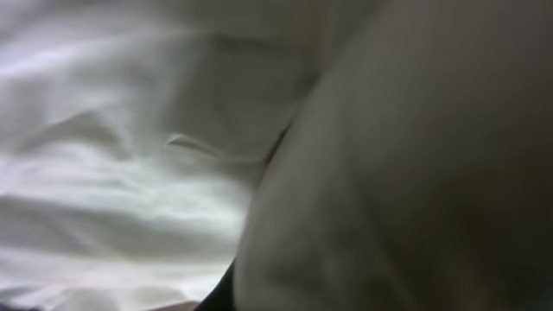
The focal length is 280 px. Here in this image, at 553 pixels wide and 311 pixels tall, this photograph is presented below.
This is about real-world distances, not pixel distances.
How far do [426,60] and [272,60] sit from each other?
0.159ft

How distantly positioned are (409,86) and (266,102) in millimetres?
48

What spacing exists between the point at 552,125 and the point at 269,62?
10.1 centimetres

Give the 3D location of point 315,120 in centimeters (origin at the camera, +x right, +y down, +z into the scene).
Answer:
(1.4, -1.2, 9.6)

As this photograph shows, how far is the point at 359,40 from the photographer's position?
3.41 inches

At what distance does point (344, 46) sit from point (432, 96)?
35 millimetres

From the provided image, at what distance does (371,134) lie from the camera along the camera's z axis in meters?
0.099

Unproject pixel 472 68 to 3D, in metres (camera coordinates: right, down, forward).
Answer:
(0.063, -0.027, 0.089)

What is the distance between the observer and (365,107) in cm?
9.5

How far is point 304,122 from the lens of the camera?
96mm

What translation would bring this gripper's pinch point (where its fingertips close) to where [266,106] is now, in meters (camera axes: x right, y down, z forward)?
(-0.002, -0.051, 0.000)

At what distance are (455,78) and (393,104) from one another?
0.021m

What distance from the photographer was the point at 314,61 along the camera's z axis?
9.0 centimetres

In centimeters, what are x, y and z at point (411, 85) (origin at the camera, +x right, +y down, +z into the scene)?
(4.5, -2.3, 9.2)

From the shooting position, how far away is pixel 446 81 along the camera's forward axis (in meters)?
0.091

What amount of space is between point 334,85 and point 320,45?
0.014 meters

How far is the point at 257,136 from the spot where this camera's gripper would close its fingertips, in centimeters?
4.2

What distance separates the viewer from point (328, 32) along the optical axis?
8.6cm

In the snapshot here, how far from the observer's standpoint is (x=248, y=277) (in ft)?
0.215

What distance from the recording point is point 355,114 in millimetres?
96
